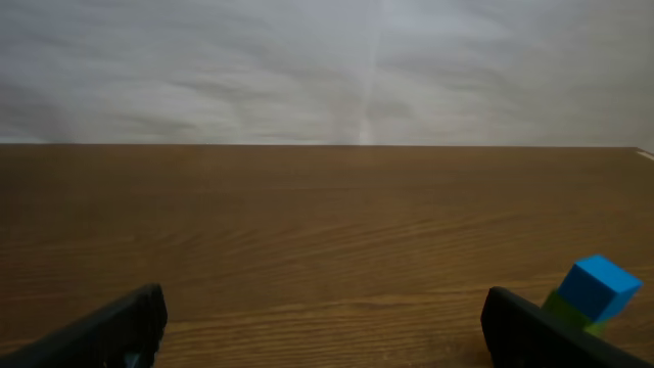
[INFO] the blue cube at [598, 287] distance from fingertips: 22.1 cm
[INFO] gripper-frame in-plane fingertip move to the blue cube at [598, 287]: 17.7 cm to the right / 8.2 cm down
